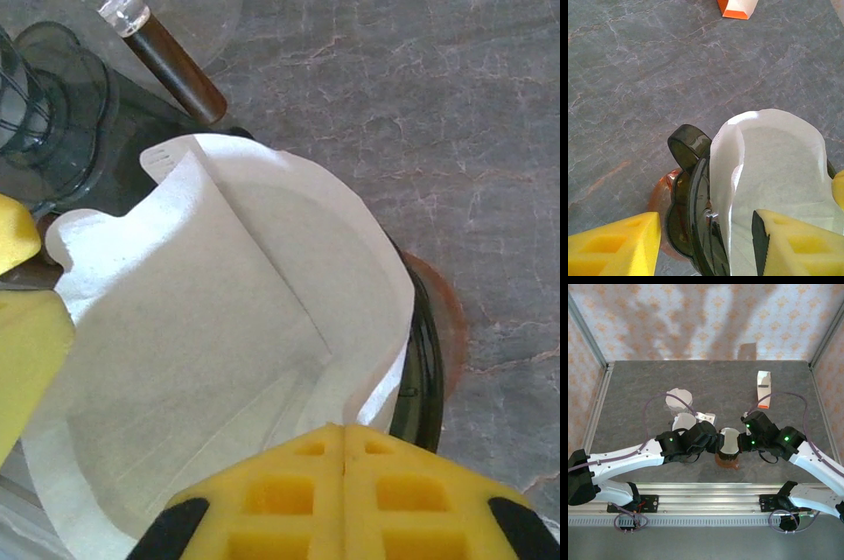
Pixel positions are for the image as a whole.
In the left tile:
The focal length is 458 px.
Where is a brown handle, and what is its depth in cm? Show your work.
Location: (172, 64)
Edges: (164, 85), (192, 60)
Size in the image = sqrt((192 - 164)**2 + (85 - 60)**2) = 38 px
True size ~ 2.0 cm
Depth = focal length * true size / size in the image = 458 * 2.0 / 38 = 24.1 cm
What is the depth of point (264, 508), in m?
0.07
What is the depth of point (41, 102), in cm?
20.3
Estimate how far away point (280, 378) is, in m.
0.14
